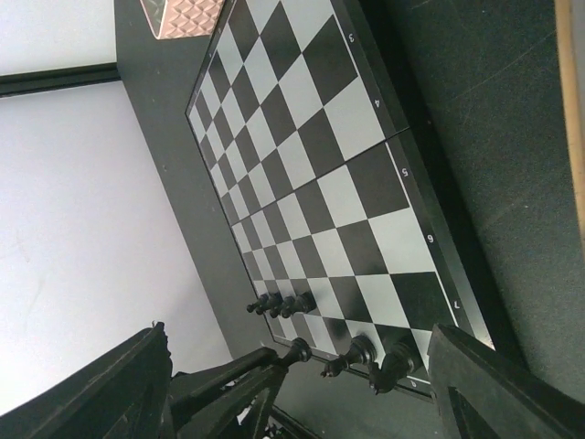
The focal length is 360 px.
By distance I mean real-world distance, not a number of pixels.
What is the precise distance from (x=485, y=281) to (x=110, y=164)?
0.788 meters

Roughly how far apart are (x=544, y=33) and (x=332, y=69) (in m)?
0.089

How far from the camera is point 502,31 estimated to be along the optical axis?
0.399 ft

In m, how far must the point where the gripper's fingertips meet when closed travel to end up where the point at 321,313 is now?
0.184

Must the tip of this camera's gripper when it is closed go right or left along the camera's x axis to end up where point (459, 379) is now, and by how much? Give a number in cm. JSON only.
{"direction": "right", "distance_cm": 3.4}

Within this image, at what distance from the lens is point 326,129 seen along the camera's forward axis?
19.5cm

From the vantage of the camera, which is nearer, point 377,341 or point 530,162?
point 530,162

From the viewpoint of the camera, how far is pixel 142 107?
0.669m

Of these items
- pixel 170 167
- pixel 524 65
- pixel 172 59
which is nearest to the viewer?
pixel 524 65

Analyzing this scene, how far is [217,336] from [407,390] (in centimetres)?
64.0

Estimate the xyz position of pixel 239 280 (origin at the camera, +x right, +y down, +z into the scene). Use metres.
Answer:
(-0.067, 0.081, 0.488)

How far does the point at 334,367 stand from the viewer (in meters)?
0.218

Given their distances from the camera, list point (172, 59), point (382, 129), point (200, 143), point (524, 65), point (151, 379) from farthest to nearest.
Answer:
point (172, 59) > point (200, 143) > point (382, 129) > point (524, 65) > point (151, 379)

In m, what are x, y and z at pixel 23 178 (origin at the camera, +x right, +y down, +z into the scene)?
(-0.527, -0.083, 0.701)

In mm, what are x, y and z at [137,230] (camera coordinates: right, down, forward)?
(-325, 20, 765)

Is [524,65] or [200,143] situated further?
[200,143]

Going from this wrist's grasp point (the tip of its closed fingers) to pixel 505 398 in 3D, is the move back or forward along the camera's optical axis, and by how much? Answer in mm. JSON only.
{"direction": "back", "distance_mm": 35}

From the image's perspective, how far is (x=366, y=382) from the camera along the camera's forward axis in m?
0.283

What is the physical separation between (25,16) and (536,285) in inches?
31.06

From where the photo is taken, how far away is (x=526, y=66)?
0.119m

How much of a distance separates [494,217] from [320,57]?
0.112 meters

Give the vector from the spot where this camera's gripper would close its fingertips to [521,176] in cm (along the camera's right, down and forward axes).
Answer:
(8.4, -5.0, 3.7)

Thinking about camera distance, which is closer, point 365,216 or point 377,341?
point 365,216

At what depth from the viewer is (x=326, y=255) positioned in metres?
0.239

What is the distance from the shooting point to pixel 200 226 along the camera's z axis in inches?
22.89

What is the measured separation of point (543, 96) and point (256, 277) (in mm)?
302

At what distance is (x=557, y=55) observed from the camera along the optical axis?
111 mm
